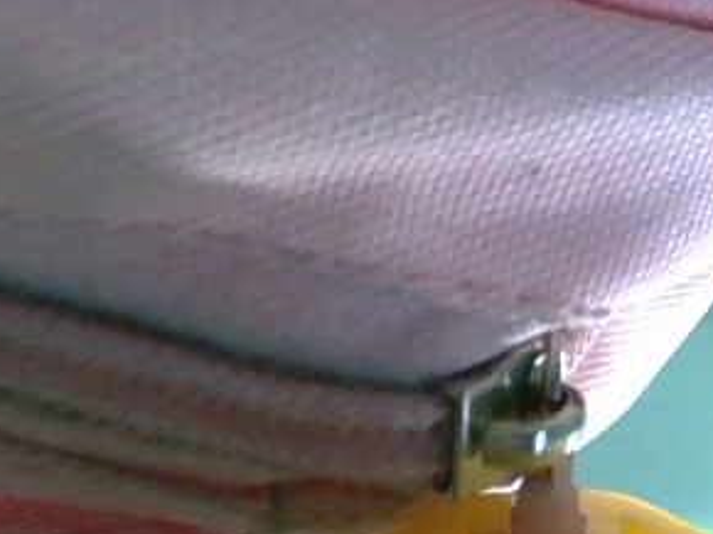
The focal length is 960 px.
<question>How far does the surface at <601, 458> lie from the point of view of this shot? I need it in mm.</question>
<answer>It's 226 mm away.</answer>
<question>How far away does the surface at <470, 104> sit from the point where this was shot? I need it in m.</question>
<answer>The depth is 0.071 m.</answer>
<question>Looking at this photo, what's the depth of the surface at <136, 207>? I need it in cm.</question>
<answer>Its depth is about 7.2 cm.</answer>
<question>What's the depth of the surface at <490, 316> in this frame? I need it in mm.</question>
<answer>Approximately 79 mm.</answer>
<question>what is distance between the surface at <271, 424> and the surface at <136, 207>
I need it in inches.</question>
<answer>Approximately 0.8 in.</answer>
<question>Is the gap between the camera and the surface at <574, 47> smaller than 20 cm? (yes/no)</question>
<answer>yes</answer>
